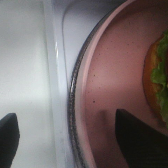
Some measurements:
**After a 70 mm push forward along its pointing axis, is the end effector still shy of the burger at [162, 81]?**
no

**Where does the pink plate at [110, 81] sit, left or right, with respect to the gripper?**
Right, I think.

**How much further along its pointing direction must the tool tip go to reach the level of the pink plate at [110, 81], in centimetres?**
It's 5.1 cm.

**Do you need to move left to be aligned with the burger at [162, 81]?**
no

